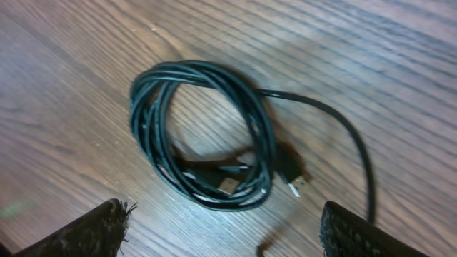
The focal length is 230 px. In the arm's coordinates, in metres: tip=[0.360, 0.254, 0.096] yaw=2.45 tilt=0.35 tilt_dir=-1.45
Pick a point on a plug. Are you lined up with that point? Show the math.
Plug: at (288, 163)
Spot straight below the gripper: (254, 154)
Gap right in the picture: about 0.025 m
Gap up in the picture: about -0.009 m
Picture right, in the arm's axes = (cos(yaw), sin(yaw)) = (cos(2.45), sin(2.45)) = (-0.770, 0.638)
Picture up, in the arm's axes = (-sin(yaw), cos(yaw)) = (-0.638, -0.770)
Move = gap right * picture right + gap up * picture up = 0.025 * (-0.770, 0.638) + (-0.009) * (-0.638, -0.770) = (-0.014, 0.023) m
Goal = tip + move = (0.360, 0.254) + (-0.014, 0.023) = (0.346, 0.277) m
Distance to move = sqrt((-0.014)^2 + 0.023^2) = 0.027 m
Lined up (within 0.02 m)? 0.027 >= 0.02, so no
